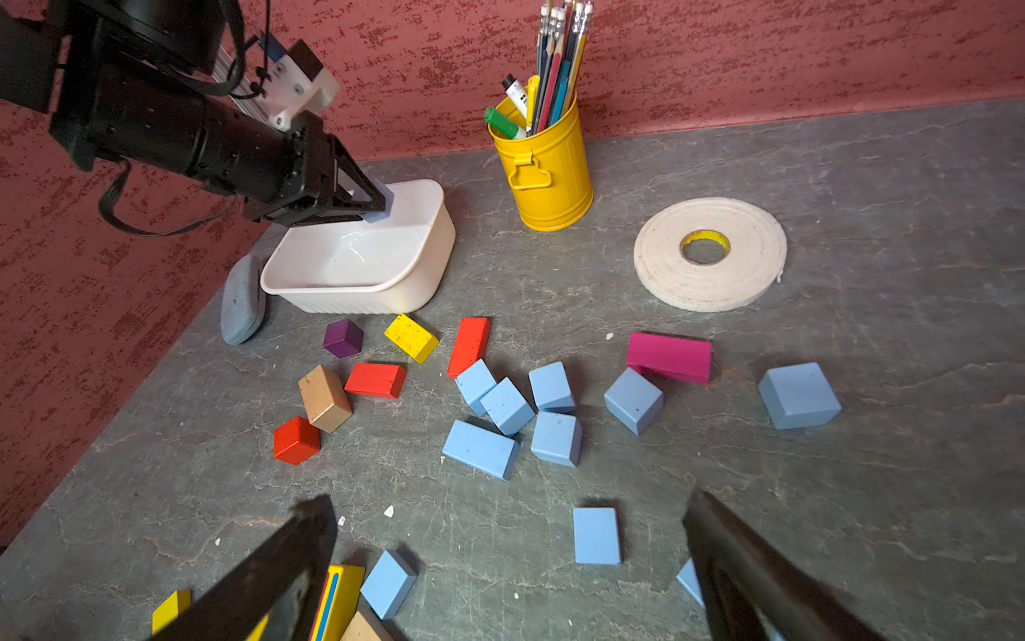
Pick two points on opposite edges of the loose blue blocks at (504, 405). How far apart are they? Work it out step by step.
True size ~ 3.8 cm
Edge pixels: (492, 390), (523, 427)
Size in pixels = sqrt((523 - 492)**2 + (427 - 390)**2) = 48 px
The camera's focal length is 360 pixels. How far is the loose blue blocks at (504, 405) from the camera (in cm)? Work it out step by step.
Distance from the camera = focal length * true size / size in pixels = 360 * 3.8 / 48 = 28.5 cm
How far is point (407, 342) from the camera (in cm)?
38.5
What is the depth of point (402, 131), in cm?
62.8
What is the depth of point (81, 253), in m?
0.527
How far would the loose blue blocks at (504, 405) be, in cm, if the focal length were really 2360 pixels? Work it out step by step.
Distance from the camera = focal length * true size / size in pixels = 2360 * 3.8 / 48 = 186.8 cm
